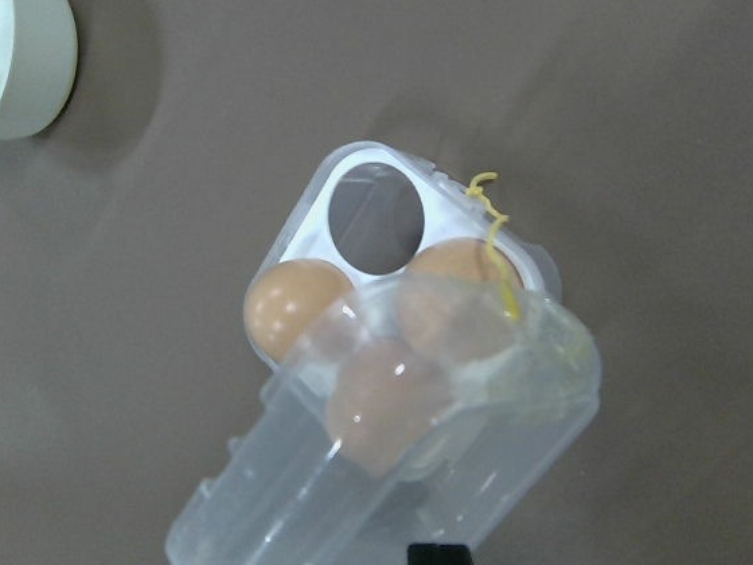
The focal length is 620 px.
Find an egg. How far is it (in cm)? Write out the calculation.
Location: (295, 289)
Endpoints: (252, 337), (326, 262)
Span in pixels = √((326 - 252)² + (337 - 262)²) = 105 px
Actual span ≈ 3.9 cm
Distance from the camera = focal length × actual span / span in pixels = 620 × 3.9 / 105 = 23.0 cm
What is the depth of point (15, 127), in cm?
34.2
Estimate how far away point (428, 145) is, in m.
0.25
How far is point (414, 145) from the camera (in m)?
0.26
